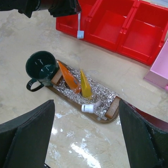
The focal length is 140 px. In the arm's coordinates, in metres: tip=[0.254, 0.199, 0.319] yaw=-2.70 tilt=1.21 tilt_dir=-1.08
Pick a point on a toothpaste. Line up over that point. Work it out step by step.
Toothpaste: pixel (68, 77)
Going straight down, the gripper lands at: (97, 121)
Offset right in the picture ≈ -0.058 m
Offset up in the picture ≈ 0.085 m
Picture right, in the arm's axes = (cos(yaw), sin(yaw)) = (cos(-2.70), sin(-2.70)) = (-0.904, -0.427)
Picture up, in the arm's axes = (-sin(yaw), cos(yaw)) = (0.427, -0.904)
Move = offset right · picture right + offset up · picture up = -0.058 · (-0.904, -0.427) + 0.085 · (0.427, -0.904) = (0.089, -0.052) m
New position = tip + move = (0.254, 0.199) + (0.089, -0.052) = (0.343, 0.147) m
Length of the move = √(0.089² + (-0.052)²) = 0.103 m
Lined up already (within 0.02 m)? 0.103 ≥ 0.02, so no
